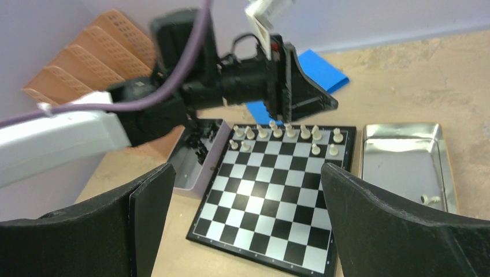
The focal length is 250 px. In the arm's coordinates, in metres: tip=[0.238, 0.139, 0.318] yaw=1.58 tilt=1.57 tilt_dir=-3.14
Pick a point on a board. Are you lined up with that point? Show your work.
Board: pixel (262, 221)
Spot straight below the gripper: (331, 270)
Offset right in the image ≈ -0.103 m
Offset up in the image ≈ 0.088 m
Image right, in the arm's axes = (cos(yaw), sin(yaw)) = (cos(1.58), sin(1.58)) = (-0.009, 1.000)
Image up, in the arm's axes = (-sin(yaw), cos(yaw)) = (-1.000, -0.009)
Move = offset right × image right + offset up × image up = -0.103 × (-0.009, 1.000) + 0.088 × (-1.000, -0.009) = (-0.087, -0.104) m
Target = tip + move = (0.238, 0.139) + (-0.087, -0.104) = (0.151, 0.035) m
Distance to move = √((-0.087)² + (-0.104)²) = 0.136 m
Lined up (within 0.02 m)? 0.136 ≥ 0.02, so no
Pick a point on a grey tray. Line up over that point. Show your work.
Grey tray: pixel (405, 167)
Spot straight below the gripper: (331, 270)
Offset right in the image ≈ 0.149 m
Offset up in the image ≈ 0.145 m
Image right, in the arm's axes = (cos(yaw), sin(yaw)) = (cos(1.58), sin(1.58)) = (-0.009, 1.000)
Image up, in the arm's axes = (-sin(yaw), cos(yaw)) = (-1.000, -0.009)
Move = offset right × image right + offset up × image up = 0.149 × (-0.009, 1.000) + 0.145 × (-1.000, -0.009) = (-0.146, 0.148) m
Target = tip + move = (0.238, 0.139) + (-0.146, 0.148) = (0.092, 0.287) m
Distance to move = √((-0.146)² + 0.148²) = 0.208 m
Lined up to begin with (within 0.02 m)? 0.208 ≥ 0.02, so no
